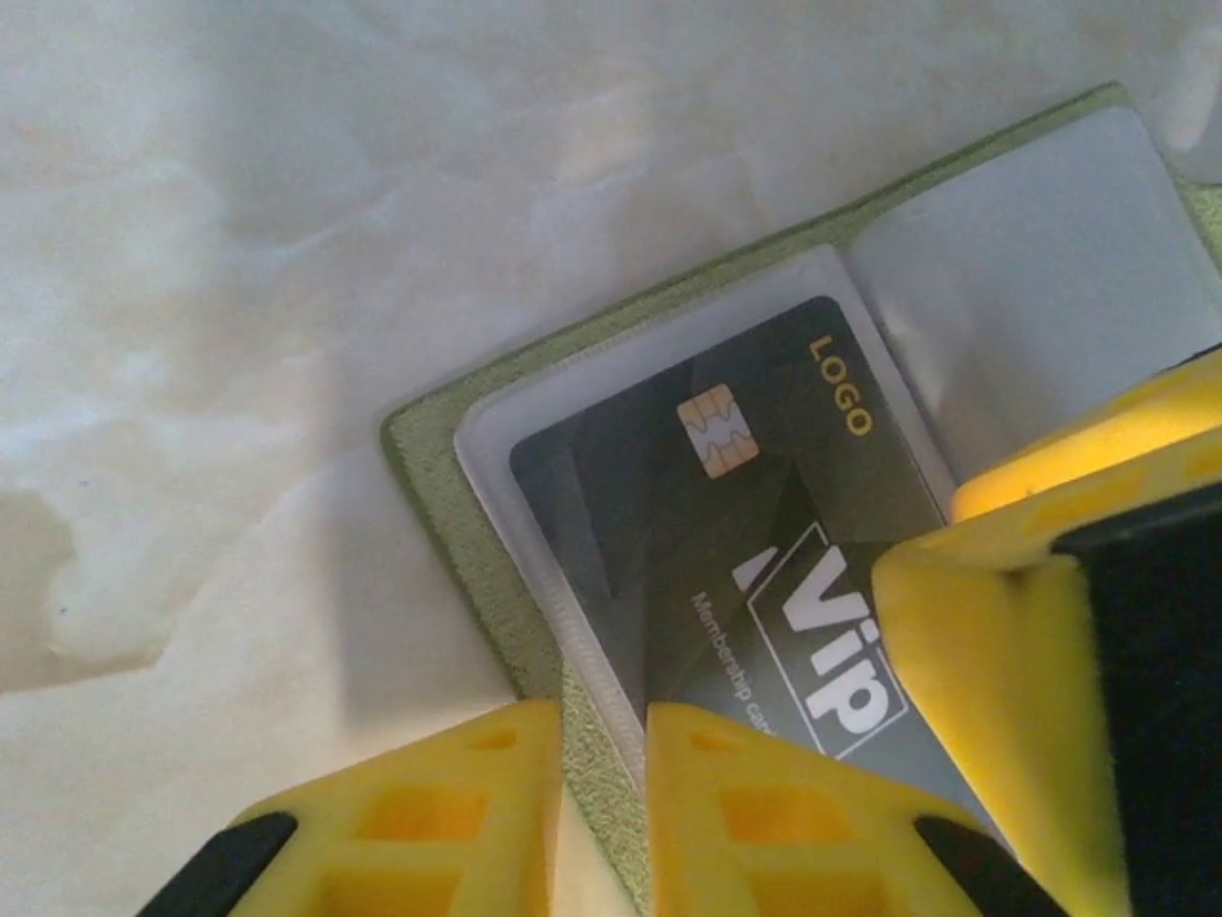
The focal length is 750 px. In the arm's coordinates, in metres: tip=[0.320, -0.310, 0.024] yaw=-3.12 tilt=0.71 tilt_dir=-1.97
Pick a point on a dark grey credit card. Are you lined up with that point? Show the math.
Dark grey credit card: at (718, 505)
Going straight down, the gripper lands at: (592, 732)
Offset right in the picture ≈ 0.015 m
Offset up in the picture ≈ 0.030 m
Picture right, in the arm's axes = (cos(yaw), sin(yaw)) = (cos(-3.12), sin(-3.12)) = (-1.000, -0.022)
Picture up, in the arm's axes = (-sin(yaw), cos(yaw)) = (0.022, -1.000)
Move = offset right × picture right + offset up × picture up = 0.015 × (-1.000, -0.022) + 0.030 × (0.022, -1.000) = (-0.014, -0.030) m
Goal = tip + move = (0.320, -0.310) + (-0.014, -0.030) = (0.306, -0.340) m
Distance to move = √((-0.014)² + (-0.030)²) = 0.033 m
Lined up (within 0.02 m)? 0.033 ≥ 0.02, so no
